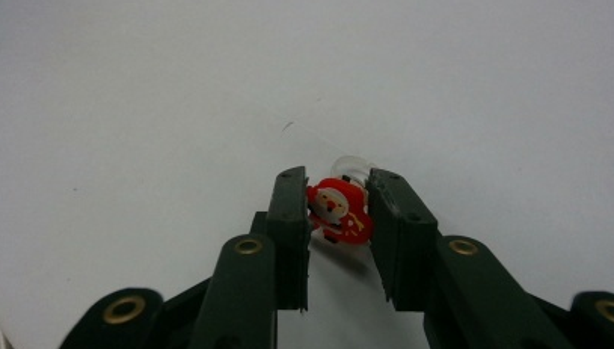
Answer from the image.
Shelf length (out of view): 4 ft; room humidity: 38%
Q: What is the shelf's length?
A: 4 ft
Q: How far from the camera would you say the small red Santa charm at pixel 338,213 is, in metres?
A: 0.087
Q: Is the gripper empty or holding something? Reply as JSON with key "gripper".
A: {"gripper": "holding something"}
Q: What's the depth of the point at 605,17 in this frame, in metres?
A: 0.159
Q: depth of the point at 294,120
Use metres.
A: 0.142
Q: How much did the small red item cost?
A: Can't tell from the photo
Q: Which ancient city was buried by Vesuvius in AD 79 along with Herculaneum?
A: Pompeii
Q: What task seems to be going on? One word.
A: Grasping
